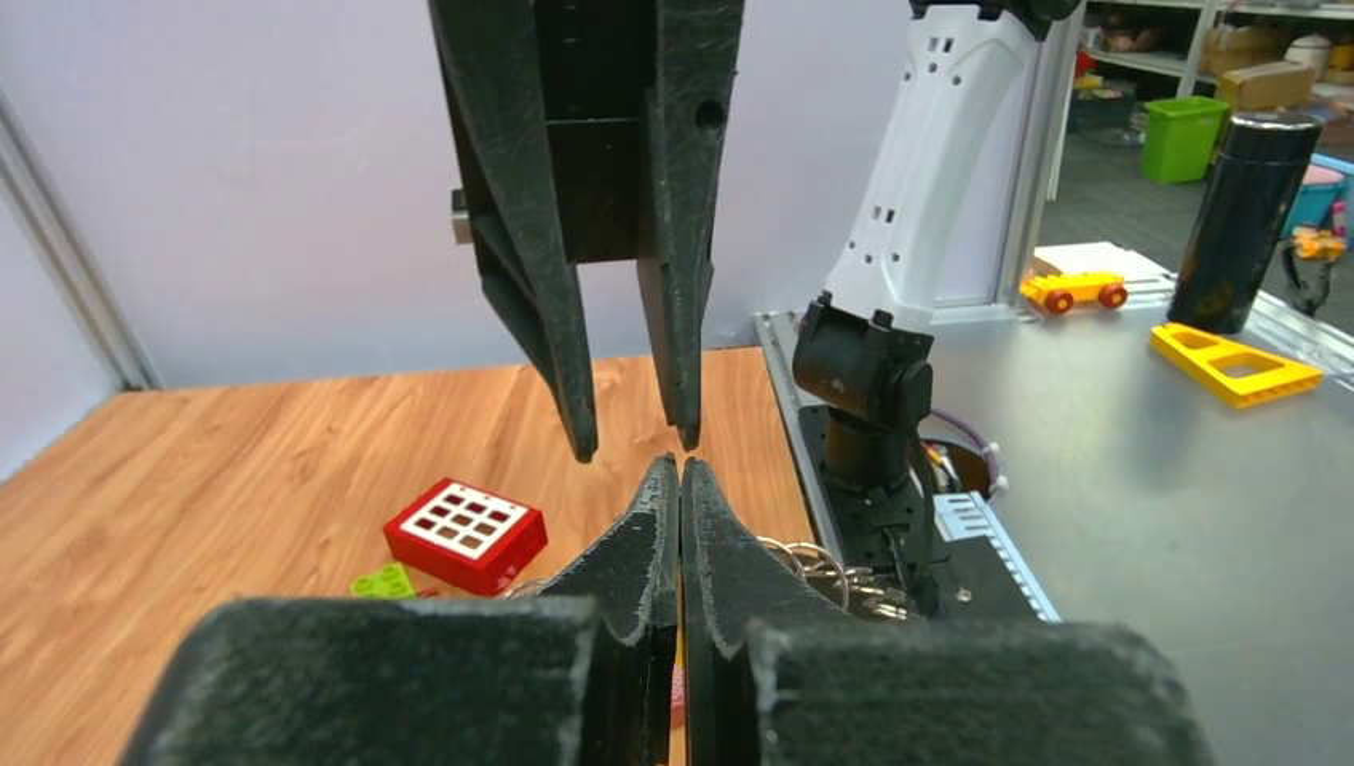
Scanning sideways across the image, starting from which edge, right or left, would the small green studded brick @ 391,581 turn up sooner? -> left
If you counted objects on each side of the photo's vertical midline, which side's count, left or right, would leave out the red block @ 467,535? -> right
